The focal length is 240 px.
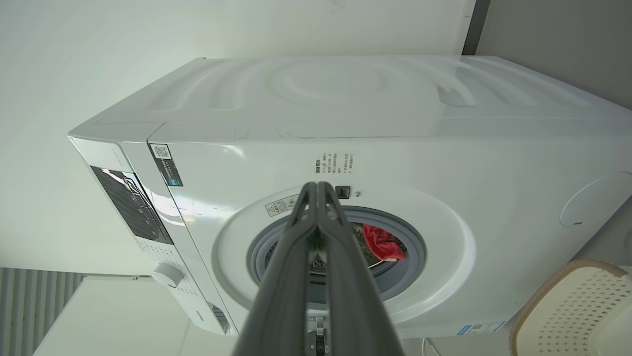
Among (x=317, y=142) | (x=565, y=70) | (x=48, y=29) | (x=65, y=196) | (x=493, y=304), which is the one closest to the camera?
(x=317, y=142)

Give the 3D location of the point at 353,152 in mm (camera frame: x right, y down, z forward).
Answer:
(48, -28, 297)

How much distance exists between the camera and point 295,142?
11.45 inches

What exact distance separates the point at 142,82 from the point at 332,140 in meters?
0.865

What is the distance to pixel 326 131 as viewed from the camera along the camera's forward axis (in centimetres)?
30.4

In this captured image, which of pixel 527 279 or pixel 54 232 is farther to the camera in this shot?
pixel 54 232

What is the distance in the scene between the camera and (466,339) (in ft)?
2.694

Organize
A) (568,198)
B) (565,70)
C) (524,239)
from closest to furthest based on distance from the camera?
(568,198)
(524,239)
(565,70)

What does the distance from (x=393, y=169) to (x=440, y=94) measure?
202mm

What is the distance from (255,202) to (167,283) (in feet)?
0.969

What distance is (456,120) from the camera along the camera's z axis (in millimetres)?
321

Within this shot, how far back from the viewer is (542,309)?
40.6cm

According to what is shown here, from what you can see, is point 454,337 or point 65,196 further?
point 65,196

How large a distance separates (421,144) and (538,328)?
1.501 feet

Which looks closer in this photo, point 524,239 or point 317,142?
point 317,142

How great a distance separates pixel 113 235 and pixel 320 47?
140.1 cm

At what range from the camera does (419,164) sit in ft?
1.011

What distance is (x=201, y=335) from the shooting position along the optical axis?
108.4 cm

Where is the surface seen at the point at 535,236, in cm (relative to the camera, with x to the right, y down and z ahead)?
(37.8, 10.4, 39.9)

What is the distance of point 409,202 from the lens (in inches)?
14.79

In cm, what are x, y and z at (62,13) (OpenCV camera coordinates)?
(-78.5, -50.6, 70.8)

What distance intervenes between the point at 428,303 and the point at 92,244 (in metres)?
1.668

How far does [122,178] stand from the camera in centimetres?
34.3
